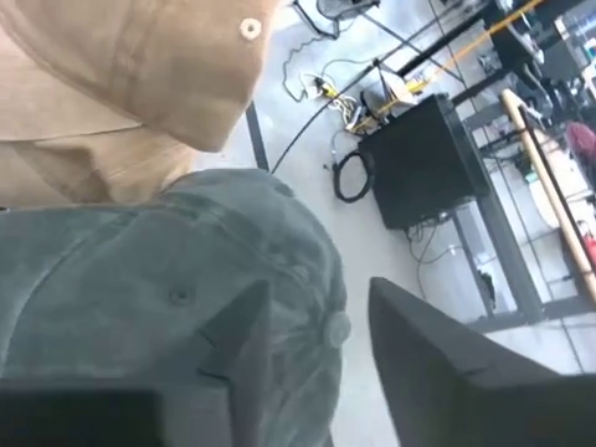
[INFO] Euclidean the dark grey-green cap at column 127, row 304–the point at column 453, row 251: 8.6 ft
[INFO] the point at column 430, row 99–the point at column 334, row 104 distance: 2.0 ft
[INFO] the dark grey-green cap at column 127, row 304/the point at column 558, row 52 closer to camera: the dark grey-green cap at column 127, row 304
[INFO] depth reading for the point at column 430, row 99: 7.1 ft
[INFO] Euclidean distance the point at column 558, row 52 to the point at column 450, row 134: 6.9 ft
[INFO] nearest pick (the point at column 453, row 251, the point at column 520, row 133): the point at column 520, row 133
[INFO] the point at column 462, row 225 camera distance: 7.9 ft
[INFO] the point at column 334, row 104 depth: 8.3 ft
